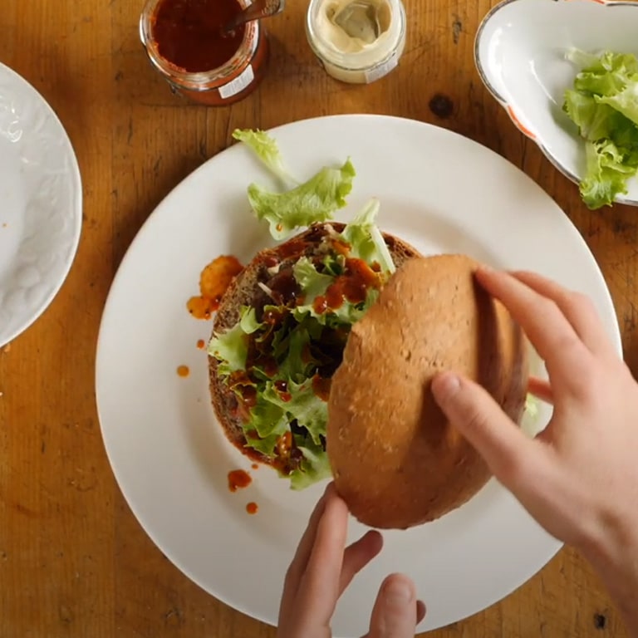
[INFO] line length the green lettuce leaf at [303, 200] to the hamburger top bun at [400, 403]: 15 centimetres
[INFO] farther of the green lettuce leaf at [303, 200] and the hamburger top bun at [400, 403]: the green lettuce leaf
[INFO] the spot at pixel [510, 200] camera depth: 56 centimetres
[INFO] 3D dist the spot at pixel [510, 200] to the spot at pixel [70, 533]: 28 centimetres
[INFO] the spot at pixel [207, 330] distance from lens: 57 centimetres
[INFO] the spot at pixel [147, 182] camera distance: 58 centimetres
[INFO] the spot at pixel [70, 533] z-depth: 59 centimetres
